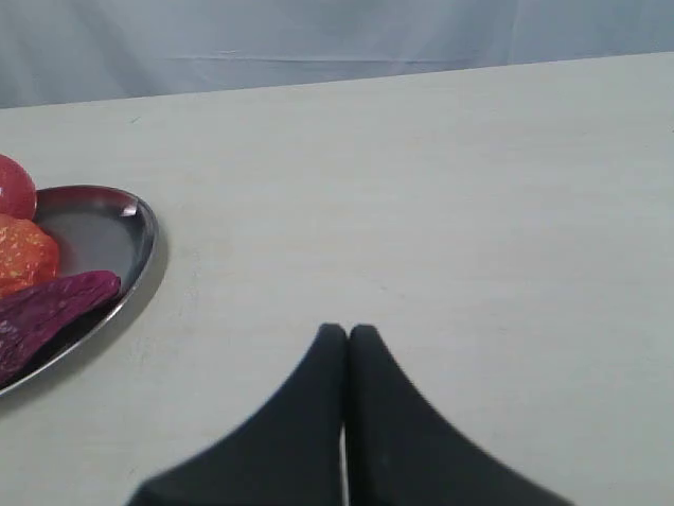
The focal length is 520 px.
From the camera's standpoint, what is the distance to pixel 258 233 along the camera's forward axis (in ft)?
1.43

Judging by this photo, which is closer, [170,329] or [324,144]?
[170,329]

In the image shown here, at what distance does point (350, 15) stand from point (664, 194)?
693mm

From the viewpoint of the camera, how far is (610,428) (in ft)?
0.90

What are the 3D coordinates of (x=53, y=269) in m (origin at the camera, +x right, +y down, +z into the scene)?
(-0.207, 0.012, 0.385)

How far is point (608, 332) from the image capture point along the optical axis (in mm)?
316

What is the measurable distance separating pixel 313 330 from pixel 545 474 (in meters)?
0.16

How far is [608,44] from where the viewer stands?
89.1 centimetres

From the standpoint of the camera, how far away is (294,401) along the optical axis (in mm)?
82

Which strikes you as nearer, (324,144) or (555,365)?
(555,365)

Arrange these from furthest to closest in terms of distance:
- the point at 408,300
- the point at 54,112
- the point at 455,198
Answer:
1. the point at 54,112
2. the point at 455,198
3. the point at 408,300

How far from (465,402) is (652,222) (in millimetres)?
209

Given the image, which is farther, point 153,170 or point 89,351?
point 153,170

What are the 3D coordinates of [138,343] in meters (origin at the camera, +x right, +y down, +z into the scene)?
(-0.136, 0.061, 0.362)

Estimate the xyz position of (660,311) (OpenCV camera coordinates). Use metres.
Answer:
(0.197, 0.035, 0.323)

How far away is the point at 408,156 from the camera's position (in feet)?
1.64

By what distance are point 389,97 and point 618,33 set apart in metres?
0.53

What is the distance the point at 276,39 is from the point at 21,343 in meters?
0.78

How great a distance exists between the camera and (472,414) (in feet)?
0.95

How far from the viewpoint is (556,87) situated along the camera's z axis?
56.2 cm

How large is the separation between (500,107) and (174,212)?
0.35m

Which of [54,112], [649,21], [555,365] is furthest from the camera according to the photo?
[649,21]

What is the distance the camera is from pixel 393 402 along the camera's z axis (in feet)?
0.28
